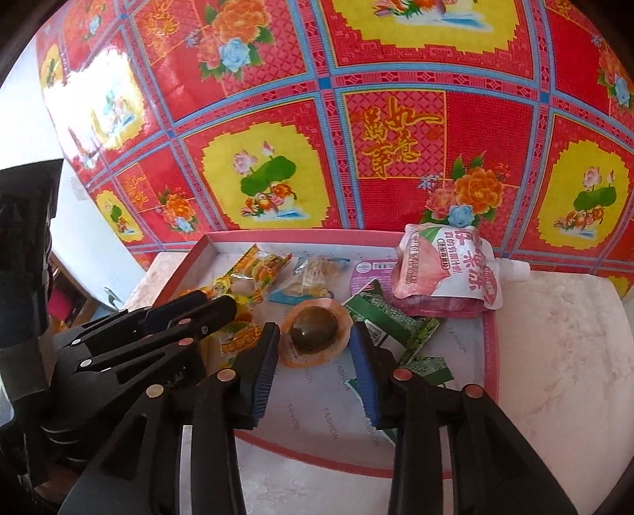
> Suppose someone at the camera is told the pink spouted pouch is rightward of the brown ball. Were they told the truth?
yes
> With pixel x growing to the right, is the x of the brown ball minus the x of the pink spouted pouch positive or negative?
negative
